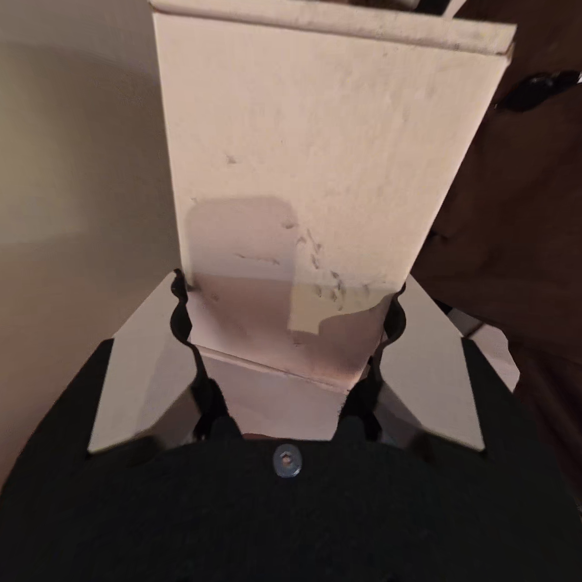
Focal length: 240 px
So how far away from us is the spot at pixel (376, 337) in this picture? around 12.2cm
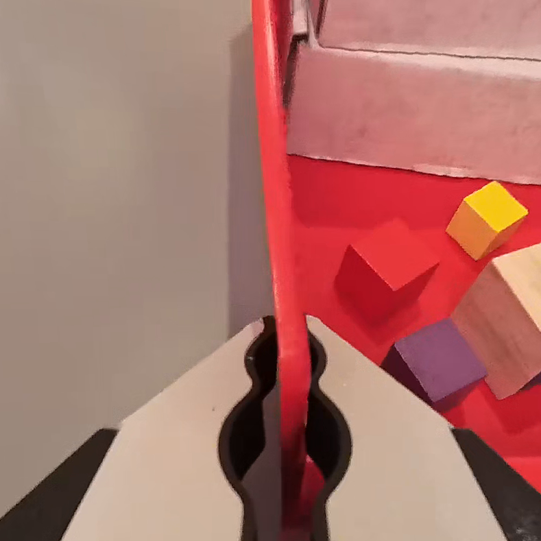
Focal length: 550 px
So how far away from us is the spot at pixel (289, 22) in this picture? around 23.3cm
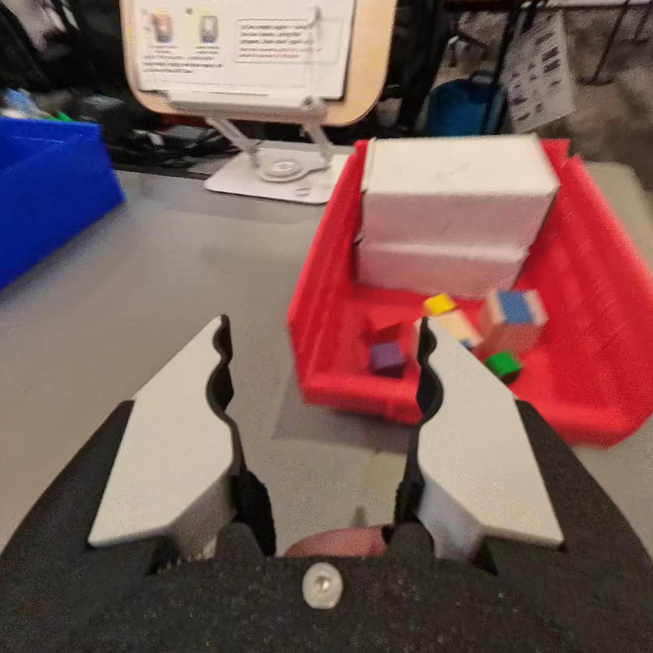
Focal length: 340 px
So how far away from us is the spot at pixel (1, 78) in this picture? around 233.9cm
